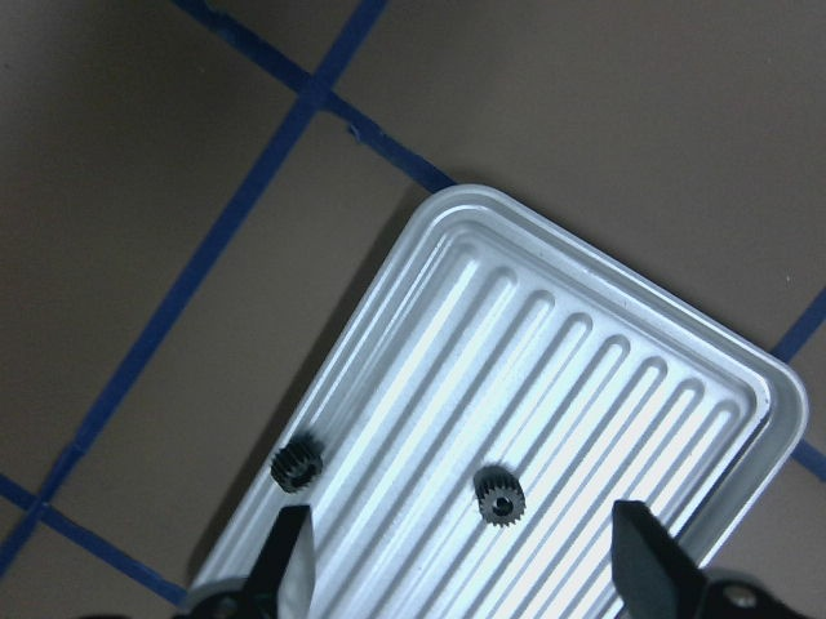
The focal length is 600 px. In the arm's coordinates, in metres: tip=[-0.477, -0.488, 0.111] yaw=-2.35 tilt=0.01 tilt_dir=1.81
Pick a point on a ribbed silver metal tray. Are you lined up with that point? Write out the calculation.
Ribbed silver metal tray: pixel (497, 344)
Where the gripper would land: (443, 402)
Gap right in the picture ≈ 0.025 m
Gap up in the picture ≈ 0.027 m
Picture right, in the arm's axes = (cos(yaw), sin(yaw)) = (cos(-2.35), sin(-2.35)) = (-0.703, -0.711)
Picture up, in the arm's axes = (-sin(yaw), cos(yaw)) = (0.711, -0.703)
Move = gap right * picture right + gap up * picture up = 0.025 * (-0.703, -0.711) + 0.027 * (0.711, -0.703) = (0.002, -0.037) m
Target = tip + move = (-0.477, -0.488) + (0.002, -0.037) = (-0.475, -0.525) m
Distance to move = sqrt(0.002^2 + (-0.037)^2) = 0.037 m
Lined up (within 0.02 m)? 0.037 >= 0.02, so no
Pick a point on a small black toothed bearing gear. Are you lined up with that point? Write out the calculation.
Small black toothed bearing gear: pixel (297, 463)
Where the gripper would land: (443, 402)
Gap right in the picture ≈ -0.066 m
Gap up in the picture ≈ -0.022 m
Picture right, in the arm's axes = (cos(yaw), sin(yaw)) = (cos(-2.35), sin(-2.35)) = (-0.703, -0.711)
Picture up, in the arm's axes = (-sin(yaw), cos(yaw)) = (0.711, -0.703)
Move = gap right * picture right + gap up * picture up = -0.066 * (-0.703, -0.711) + (-0.022) * (0.711, -0.703) = (0.031, 0.062) m
Target = tip + move = (-0.477, -0.488) + (0.031, 0.062) = (-0.446, -0.426) m
Distance to move = sqrt(0.031^2 + 0.062^2) = 0.069 m
Lined up (within 0.02 m)? 0.069 >= 0.02, so no
